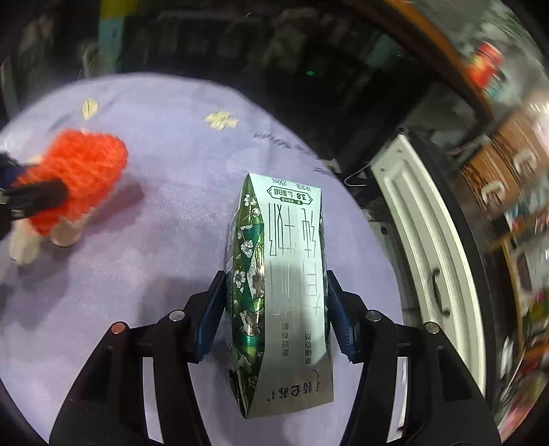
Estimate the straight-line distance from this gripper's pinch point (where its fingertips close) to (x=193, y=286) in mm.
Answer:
62

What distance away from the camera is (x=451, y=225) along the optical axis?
1.027ft

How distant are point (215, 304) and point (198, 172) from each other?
140mm

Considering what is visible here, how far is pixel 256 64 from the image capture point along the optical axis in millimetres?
1066

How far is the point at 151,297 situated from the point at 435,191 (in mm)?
503

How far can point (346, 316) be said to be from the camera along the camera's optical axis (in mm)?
81

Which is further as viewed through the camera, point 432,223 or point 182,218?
point 432,223

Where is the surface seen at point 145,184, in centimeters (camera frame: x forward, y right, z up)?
(16.7, -11.9, 3.5)

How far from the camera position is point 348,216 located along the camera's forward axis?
0.231m

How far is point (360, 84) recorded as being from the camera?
36.11 inches

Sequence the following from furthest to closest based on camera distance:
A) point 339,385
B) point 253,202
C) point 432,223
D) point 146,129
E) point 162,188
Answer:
1. point 432,223
2. point 146,129
3. point 162,188
4. point 339,385
5. point 253,202

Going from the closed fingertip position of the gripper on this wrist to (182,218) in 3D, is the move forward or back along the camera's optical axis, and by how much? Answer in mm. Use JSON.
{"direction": "forward", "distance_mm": 35}

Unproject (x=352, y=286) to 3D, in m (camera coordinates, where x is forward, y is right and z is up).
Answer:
(0.182, 0.074, -0.061)

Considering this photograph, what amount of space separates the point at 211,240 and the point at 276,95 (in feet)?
4.112

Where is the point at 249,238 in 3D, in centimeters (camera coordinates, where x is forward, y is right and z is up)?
(10.1, -1.2, -0.8)

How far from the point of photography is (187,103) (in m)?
0.243

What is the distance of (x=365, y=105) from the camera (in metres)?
0.925

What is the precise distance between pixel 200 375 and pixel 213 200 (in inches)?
5.67

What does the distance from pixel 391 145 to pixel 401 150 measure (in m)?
0.038

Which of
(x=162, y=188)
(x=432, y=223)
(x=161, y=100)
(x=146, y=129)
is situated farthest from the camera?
(x=432, y=223)

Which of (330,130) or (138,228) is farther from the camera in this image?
(330,130)

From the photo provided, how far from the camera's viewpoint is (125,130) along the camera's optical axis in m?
0.189

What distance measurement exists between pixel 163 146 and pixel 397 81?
106.6cm

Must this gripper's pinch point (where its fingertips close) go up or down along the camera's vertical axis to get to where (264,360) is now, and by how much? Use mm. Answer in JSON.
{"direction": "down", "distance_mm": 26}

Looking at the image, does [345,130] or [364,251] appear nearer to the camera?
[364,251]

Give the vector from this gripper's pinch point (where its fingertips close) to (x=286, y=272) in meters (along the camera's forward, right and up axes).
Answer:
(-0.031, 0.004, 0.012)

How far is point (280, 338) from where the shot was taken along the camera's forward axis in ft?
0.280
